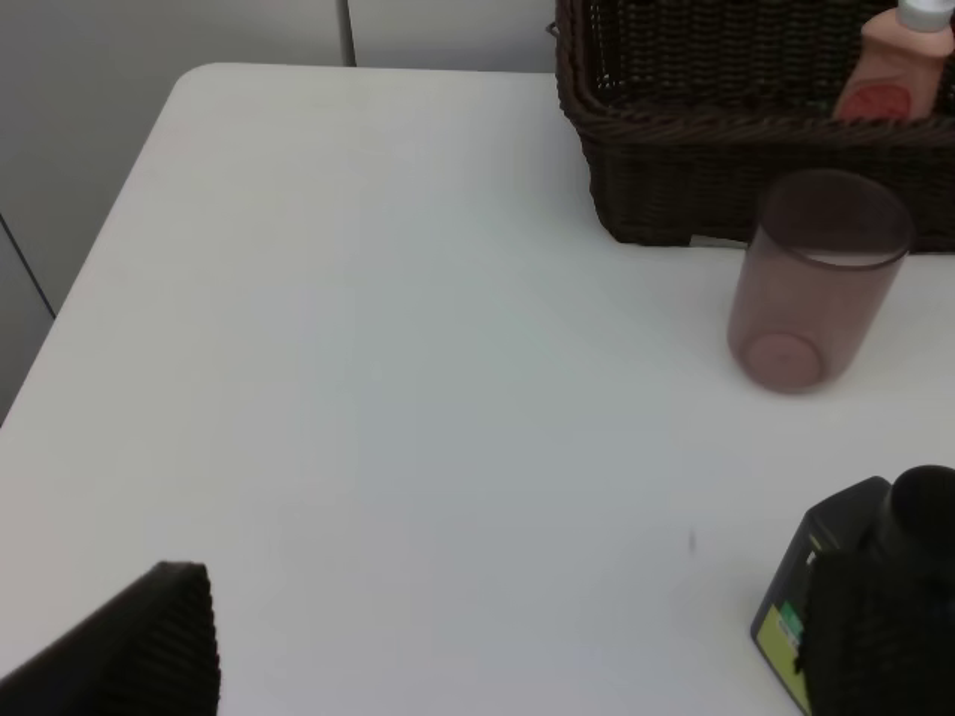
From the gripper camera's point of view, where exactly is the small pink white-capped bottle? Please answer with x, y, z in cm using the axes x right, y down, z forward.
(22.5, -17.2, 48.8)

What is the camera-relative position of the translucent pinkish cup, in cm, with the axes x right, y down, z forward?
(15.4, -5.5, 40.3)

